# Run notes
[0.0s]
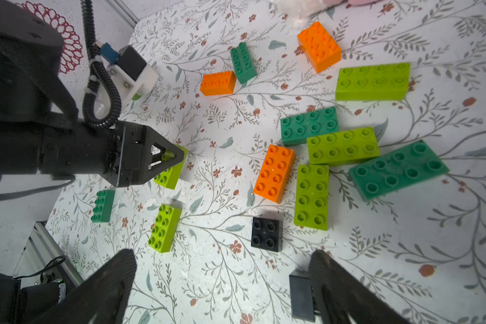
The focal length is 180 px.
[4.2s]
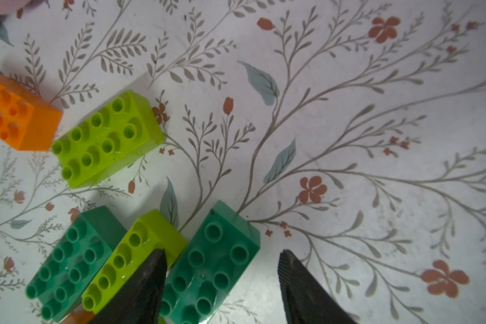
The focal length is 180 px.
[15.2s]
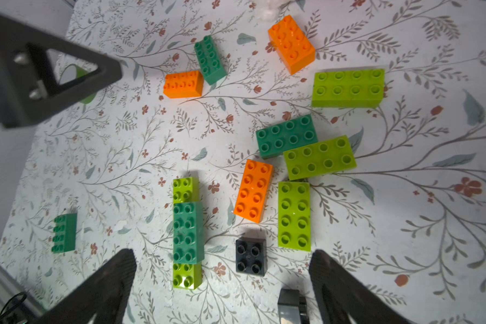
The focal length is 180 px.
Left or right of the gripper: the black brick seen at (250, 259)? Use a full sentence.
In the photo, the black brick seen at (250, 259) is found to the right of the gripper.
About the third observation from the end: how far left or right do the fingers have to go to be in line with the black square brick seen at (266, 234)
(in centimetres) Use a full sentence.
Relative to the jaws, the side-to-side position of the black square brick seen at (266, 234) is 5cm right.
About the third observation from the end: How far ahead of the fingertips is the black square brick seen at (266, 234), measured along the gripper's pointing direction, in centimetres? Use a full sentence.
The approach-axis offset between the TCP and the black square brick seen at (266, 234) is 9cm.
